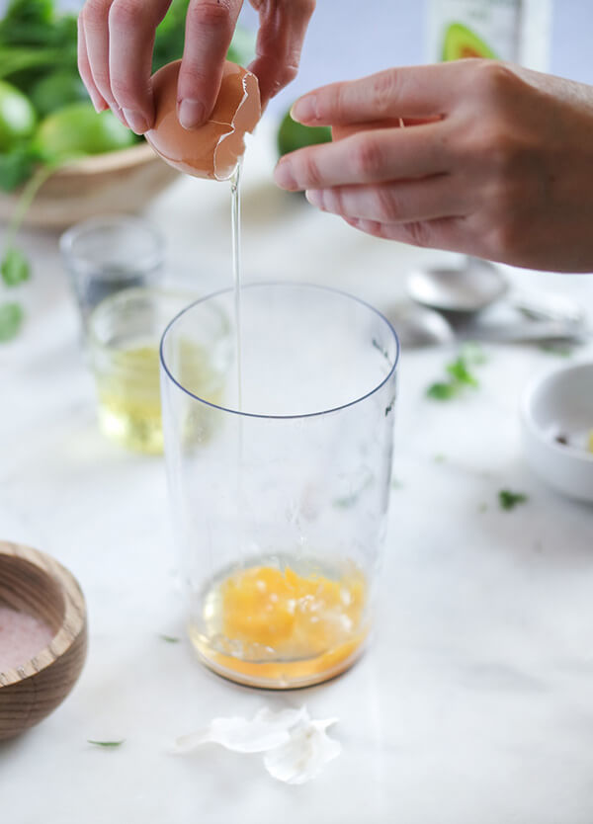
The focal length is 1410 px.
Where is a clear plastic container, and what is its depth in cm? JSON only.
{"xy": [283, 479], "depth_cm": 51.4}
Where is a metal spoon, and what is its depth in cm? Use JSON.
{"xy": [458, 287], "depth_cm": 74.9}
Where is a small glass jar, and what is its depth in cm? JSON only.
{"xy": [139, 364], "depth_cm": 63.6}
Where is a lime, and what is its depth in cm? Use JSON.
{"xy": [80, 132], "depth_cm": 75.8}
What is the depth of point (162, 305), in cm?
68.7
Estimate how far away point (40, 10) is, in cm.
85.8
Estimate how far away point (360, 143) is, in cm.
45.6
